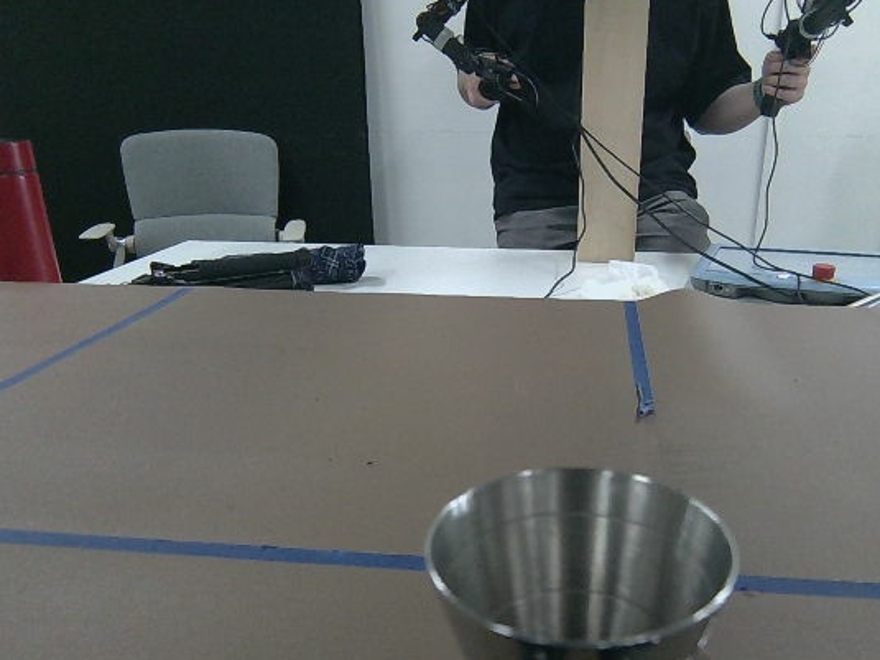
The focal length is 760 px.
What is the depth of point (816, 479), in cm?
37.8
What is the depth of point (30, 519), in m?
0.343
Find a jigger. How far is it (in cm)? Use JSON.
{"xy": [581, 580], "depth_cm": 17.9}
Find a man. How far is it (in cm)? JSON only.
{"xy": [698, 78], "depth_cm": 148.4}
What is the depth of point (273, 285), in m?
1.006
